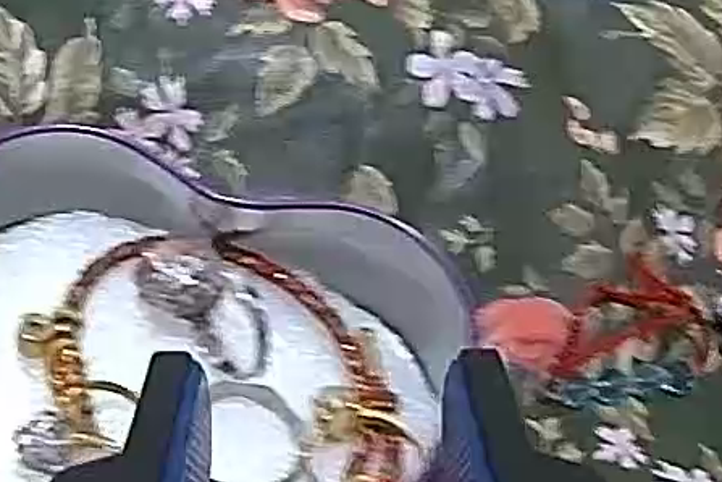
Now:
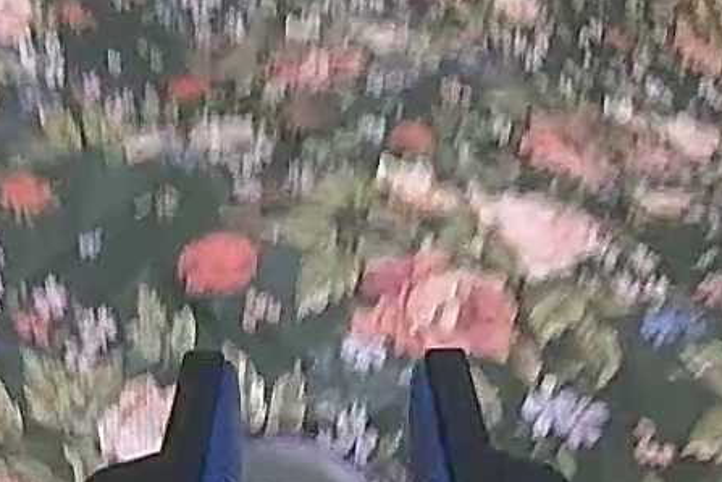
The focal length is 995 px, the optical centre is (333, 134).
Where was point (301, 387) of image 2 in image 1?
[94, 51]
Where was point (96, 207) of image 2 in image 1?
out of view
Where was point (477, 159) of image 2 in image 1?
out of view
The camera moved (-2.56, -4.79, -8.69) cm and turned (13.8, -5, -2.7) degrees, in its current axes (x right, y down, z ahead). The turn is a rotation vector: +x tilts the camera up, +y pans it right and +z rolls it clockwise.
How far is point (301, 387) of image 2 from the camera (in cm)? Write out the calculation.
In image 1: (94, 51)
Lens distortion: small
Corrected for the turn = (94, 51) rotated by (-13.8, 5, 2.7) degrees = (182, 282)
Shift in x = 182 - 301 = -119 px
Pixels from centre = 182 - 333 = -151 px
Depth = (focal length * move right - pixels from centre * move ahead) / shift = (995 * (-2.56) - (-151) * (-8.69)) / (-119) = (-2547.2 - 1312.19) / (-119) = -3859.39 / (-119) = 32.4 cm
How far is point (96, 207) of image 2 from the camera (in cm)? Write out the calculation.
In image 1: out of view, so can't triangulate
Depth ≈ 37.6 cm
